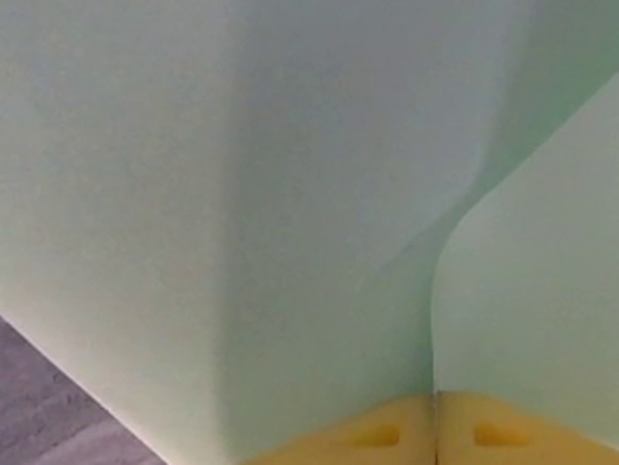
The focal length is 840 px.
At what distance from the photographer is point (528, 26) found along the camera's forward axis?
0.306 feet

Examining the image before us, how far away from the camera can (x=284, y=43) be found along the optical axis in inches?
3.58

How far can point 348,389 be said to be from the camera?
0.315 ft

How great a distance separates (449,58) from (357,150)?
0.015 metres

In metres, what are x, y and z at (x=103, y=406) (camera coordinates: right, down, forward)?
(-0.021, 0.018, 0.094)

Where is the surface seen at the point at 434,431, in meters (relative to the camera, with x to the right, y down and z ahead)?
(0.012, 0.019, 0.082)

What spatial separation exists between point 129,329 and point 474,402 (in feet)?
0.121

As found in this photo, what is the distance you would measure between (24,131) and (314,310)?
0.036m

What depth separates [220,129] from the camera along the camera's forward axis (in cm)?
9.1

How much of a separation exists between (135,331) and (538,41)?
0.181 feet

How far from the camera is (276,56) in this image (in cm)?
9.1

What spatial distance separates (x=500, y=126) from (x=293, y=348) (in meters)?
0.034

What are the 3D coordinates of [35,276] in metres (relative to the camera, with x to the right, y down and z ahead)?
(-0.028, 0.004, 0.091)

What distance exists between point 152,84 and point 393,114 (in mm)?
26

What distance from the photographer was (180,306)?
9.3cm

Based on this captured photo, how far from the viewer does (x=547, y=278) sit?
0.318ft

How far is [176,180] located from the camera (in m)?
0.091

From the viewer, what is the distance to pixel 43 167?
90 millimetres
